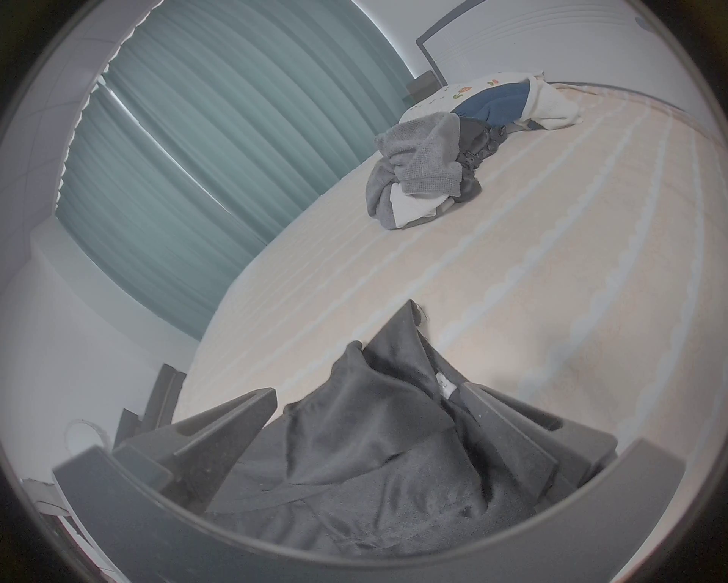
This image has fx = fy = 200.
Q1. which is deeper the point at 454,426 or the point at 192,337
Use a full sentence.
A1. For the point at 454,426 versus the point at 192,337, the deeper object is the point at 192,337.

Q2. The point at 259,335 — depth? Use a full sentence.
A2. The distance from the camera to the point at 259,335 is 43.2 cm.

Q3. Please report the distance between the lens and the point at 398,381. Use a full sentence.
A3. The z-distance from the camera to the point at 398,381 is 15.8 cm.

Q4. What's the depth to the point at 450,135? Use a full sentence.
A4. The distance between the lens and the point at 450,135 is 26.0 cm.

Q5. The point at 425,352: less than 37 cm from camera?
A5. Yes

Q6. How far from the camera would you say the point at 469,168 is? Use a full sentence.
A6. The point at 469,168 is at a depth of 27.9 cm.

Q7. Measure the straight-line distance from the point at 454,426 to the point at 192,337. Use a full sentence.
A7. The point at 454,426 and the point at 192,337 sit about 285.2 cm from each other.

